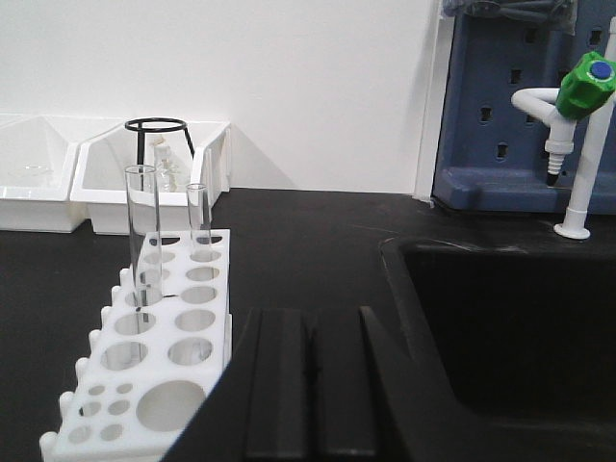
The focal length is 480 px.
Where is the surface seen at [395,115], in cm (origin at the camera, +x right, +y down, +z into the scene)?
(14.0, -16.1, 76.1)

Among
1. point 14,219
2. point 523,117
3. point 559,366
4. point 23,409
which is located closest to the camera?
point 23,409

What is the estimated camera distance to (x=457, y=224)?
0.678m

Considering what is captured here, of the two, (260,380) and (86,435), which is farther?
(86,435)

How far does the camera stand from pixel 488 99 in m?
0.718

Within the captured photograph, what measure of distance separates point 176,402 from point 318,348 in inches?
6.11

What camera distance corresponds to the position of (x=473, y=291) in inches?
24.48

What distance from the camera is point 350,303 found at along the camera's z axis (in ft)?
1.589

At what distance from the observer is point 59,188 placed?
0.587m

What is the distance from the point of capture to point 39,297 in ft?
1.565

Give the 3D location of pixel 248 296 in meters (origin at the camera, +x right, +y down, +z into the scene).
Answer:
(-0.060, 0.084, 0.491)

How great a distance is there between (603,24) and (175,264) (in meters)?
0.683

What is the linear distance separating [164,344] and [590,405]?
659 millimetres

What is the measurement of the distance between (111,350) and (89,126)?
613 millimetres

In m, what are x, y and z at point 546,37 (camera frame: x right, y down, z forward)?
(0.339, -0.254, 0.684)

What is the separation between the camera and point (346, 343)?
3.91 inches

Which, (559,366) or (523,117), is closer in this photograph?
(559,366)

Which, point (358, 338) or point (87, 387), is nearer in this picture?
point (358, 338)

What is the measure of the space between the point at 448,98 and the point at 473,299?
0.305m

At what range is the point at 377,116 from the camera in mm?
764

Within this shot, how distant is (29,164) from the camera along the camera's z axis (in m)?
0.738

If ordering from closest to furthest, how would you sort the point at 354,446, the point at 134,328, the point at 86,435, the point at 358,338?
the point at 354,446 < the point at 358,338 < the point at 86,435 < the point at 134,328

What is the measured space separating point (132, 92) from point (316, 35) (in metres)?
0.304
